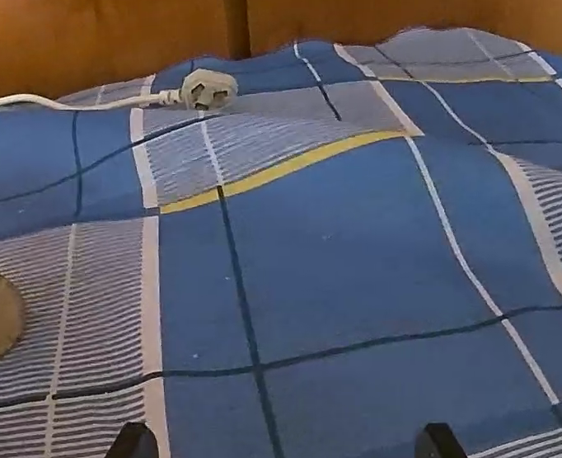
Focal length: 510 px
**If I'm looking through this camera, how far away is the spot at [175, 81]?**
It's 406 mm away.

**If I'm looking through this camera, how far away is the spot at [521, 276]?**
It's 200 mm away.

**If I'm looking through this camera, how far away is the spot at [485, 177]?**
It's 218 mm away.

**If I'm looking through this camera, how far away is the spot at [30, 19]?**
It's 385 mm away.

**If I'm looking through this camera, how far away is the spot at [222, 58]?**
It's 452 mm away.

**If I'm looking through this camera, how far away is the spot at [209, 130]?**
It's 266 mm away.

